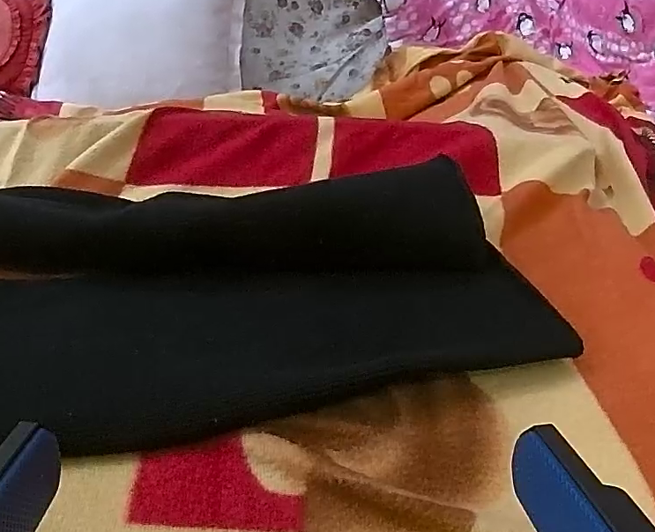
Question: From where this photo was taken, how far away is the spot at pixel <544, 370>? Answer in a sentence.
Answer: The spot at pixel <544, 370> has a depth from the camera of 221 mm.

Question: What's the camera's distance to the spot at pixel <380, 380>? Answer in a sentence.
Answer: The scene depth at the spot at pixel <380, 380> is 194 mm.

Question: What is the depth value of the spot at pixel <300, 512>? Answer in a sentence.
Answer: The scene depth at the spot at pixel <300, 512> is 155 mm.

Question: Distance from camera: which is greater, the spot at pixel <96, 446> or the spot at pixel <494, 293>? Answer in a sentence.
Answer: Comparing the spot at pixel <494, 293> and the spot at pixel <96, 446>, the more distant object is the spot at pixel <494, 293>.

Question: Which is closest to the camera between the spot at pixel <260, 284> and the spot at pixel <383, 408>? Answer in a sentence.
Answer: Out of the spot at pixel <260, 284> and the spot at pixel <383, 408>, closest to the camera is the spot at pixel <383, 408>.

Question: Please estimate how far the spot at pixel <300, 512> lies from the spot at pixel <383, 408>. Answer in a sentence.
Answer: A straight line from the spot at pixel <300, 512> to the spot at pixel <383, 408> would be 54 mm long.

